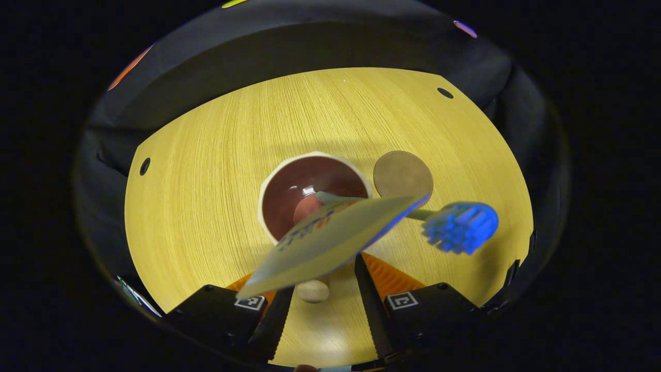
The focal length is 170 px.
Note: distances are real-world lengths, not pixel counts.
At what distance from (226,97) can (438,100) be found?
1.827 feet

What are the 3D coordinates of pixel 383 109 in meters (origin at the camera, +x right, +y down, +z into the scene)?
(0.110, -0.181, 0.284)

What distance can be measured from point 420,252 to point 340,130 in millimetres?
264

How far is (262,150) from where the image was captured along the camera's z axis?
0.823ft

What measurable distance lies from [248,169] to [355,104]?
0.796 feet

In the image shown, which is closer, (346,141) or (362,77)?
(346,141)

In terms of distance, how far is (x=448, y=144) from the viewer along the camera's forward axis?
10.54 inches

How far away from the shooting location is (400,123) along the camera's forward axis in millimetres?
275

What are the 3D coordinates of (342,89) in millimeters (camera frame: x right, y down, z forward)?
(28, -245, 296)

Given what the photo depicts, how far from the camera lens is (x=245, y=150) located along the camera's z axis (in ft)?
0.823

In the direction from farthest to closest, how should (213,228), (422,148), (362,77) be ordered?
(362,77), (422,148), (213,228)

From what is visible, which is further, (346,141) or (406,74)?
(406,74)

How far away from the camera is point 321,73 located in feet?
1.016

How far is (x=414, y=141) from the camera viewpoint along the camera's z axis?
26.4cm

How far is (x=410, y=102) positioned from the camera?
0.297 metres

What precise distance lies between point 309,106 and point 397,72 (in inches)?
12.43

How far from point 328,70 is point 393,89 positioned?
0.569ft

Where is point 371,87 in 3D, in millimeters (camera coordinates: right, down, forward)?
(95, -265, 303)

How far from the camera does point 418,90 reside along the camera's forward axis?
0.315 meters

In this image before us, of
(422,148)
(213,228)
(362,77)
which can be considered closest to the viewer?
(213,228)

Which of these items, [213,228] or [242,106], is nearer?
[213,228]

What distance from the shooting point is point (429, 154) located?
0.847 ft

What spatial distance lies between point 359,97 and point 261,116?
0.203 metres
